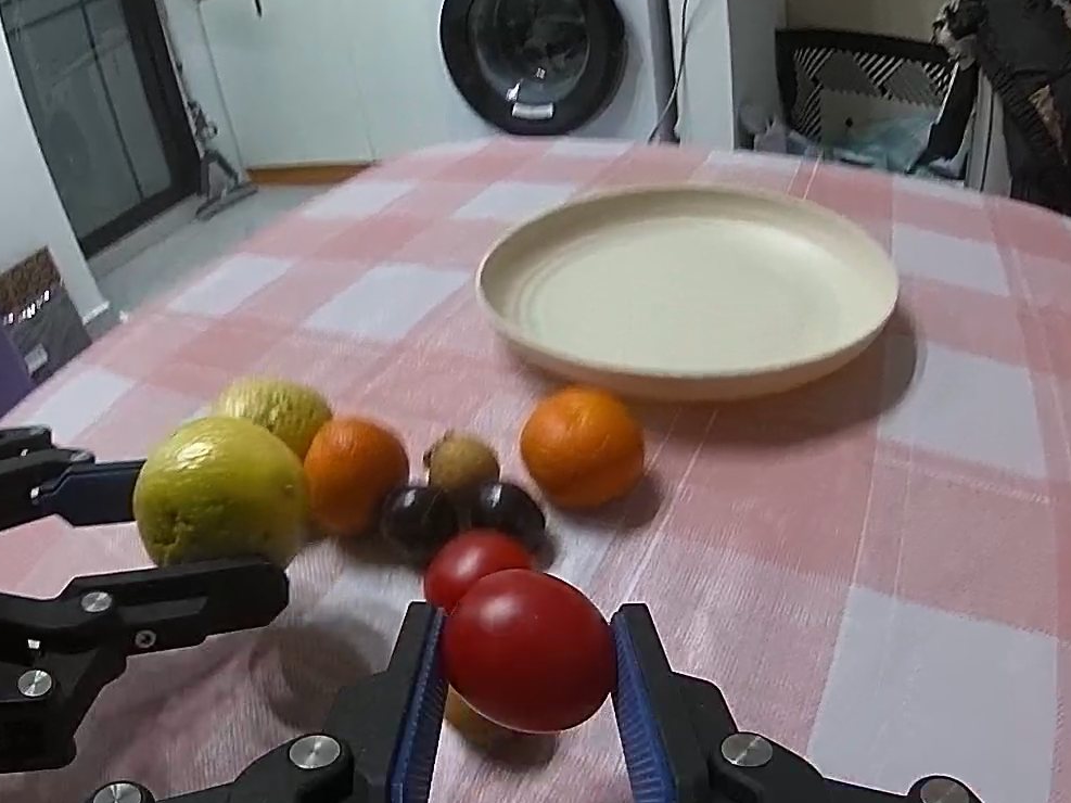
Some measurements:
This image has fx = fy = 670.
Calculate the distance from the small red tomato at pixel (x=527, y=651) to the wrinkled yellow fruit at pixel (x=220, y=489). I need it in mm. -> Roughly 89 millimetres
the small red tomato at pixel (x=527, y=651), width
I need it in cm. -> Roughly 2.7 centimetres
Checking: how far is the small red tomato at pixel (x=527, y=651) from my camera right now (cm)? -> Roughly 9.4 centimetres
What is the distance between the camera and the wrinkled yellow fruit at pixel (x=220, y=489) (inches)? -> Roughly 5.6 inches
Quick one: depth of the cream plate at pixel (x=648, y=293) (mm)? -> Roughly 310 millimetres
